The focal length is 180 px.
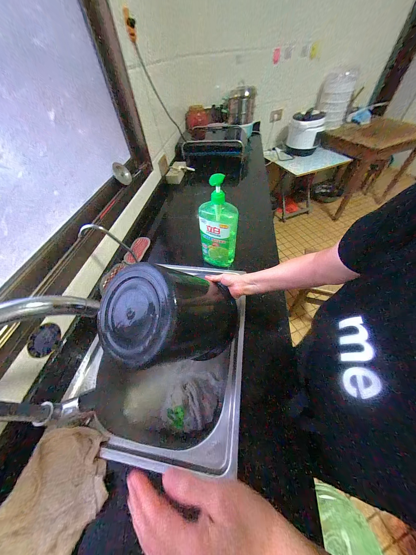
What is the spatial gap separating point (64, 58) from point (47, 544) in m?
1.042

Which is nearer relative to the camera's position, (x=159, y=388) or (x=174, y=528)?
(x=174, y=528)

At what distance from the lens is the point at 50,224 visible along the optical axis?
18.48 inches

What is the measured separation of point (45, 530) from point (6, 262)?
484mm

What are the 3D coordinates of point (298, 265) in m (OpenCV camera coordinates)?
(0.198, -0.027, 0.400)

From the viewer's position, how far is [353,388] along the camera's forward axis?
0.634ft

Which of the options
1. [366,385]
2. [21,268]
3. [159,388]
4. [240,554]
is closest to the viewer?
[240,554]

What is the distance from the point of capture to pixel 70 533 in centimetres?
28.9

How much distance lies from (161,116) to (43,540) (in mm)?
1368

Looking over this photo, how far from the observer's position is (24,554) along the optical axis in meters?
0.282

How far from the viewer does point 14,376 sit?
0.371 m

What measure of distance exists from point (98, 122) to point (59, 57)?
0.165 meters

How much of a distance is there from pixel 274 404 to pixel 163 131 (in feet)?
4.298

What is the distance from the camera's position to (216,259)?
62.2 centimetres

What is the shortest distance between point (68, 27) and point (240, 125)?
1084 mm

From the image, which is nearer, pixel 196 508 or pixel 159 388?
pixel 196 508

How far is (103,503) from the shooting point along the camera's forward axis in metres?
0.309

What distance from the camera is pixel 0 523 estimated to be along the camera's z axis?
30.1 cm

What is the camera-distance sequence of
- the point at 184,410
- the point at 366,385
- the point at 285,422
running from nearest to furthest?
1. the point at 366,385
2. the point at 285,422
3. the point at 184,410

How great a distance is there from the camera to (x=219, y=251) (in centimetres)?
59.1

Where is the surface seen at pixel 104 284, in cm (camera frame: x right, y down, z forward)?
(-32.8, 2.3, 57.8)

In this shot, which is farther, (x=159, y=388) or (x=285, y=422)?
(x=159, y=388)

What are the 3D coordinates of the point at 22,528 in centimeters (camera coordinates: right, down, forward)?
(-30.3, 41.0, 29.8)
